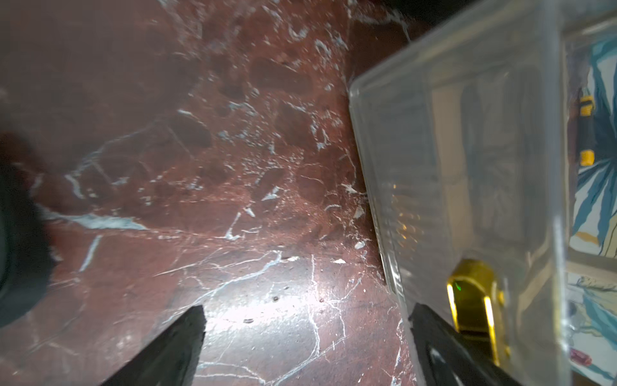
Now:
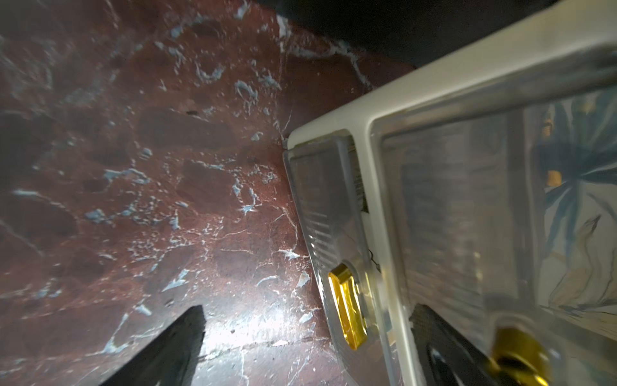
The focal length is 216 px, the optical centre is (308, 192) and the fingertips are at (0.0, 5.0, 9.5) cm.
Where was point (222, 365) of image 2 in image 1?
[298, 268]
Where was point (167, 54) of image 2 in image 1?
[270, 16]
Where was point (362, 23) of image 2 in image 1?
out of view
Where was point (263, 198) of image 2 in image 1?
[332, 139]
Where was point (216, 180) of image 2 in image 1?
[299, 119]
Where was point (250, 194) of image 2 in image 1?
[322, 134]
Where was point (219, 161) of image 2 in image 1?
[302, 104]
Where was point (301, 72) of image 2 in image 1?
[363, 36]
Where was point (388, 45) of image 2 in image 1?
[434, 13]
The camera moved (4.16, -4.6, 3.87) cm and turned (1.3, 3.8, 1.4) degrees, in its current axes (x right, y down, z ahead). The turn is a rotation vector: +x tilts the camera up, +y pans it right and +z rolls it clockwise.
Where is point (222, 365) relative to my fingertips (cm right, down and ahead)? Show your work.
In image 1: (298, 268)
Lens distortion: small
With the camera's turn undone = (298, 268) rotated by (-1.3, -3.8, -1.4) degrees = (285, 274)
Shift in y = 274 - 365 = -91 px
Pixels from centre = 274 - 192 = 82 px
Depth = (focal length * move down - pixels from centre * move ahead) / shift = (216 * (-4.6) - 82 * 3.87) / (-91) = (-993.6 - 317.34) / (-91) = -1310.94 / (-91) = 14.4 cm
Right of the camera ≈ -5.7 cm
Down from the camera ≈ 10.8 cm
From the fingertips = (right, down, depth) - fingertips = (-5.7, 10.8, 14.4) - (0.0, 5.0, 9.5) = (-5.7, 5.8, 4.9) cm
Between the fingers? no
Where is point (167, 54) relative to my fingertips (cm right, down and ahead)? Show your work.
In image 1: (270, 16)
Lens distortion: small
With the camera's turn undone = (270, 16) rotated by (-1.3, -3.8, -1.4) degrees = (252, 23)
Shift in x = 252 - 167 = 85 px
Pixels from centre = 252 - 308 = -56 px
Depth = (focal length * move right - pixels from centre * move ahead) / shift = (216 * 4.16 - (-56) * 3.87) / 85 = (898.56 - (-216.72)) / 85 = 1115.28 / 85 = 13.1 cm
Right of the camera ≈ -8.5 cm
Down from the camera ≈ -7.8 cm
From the fingertips = (right, down, depth) - fingertips = (-8.5, -7.8, 13.1) - (0.0, 5.0, 9.5) = (-8.5, -12.8, 3.6) cm
Between the fingers? no
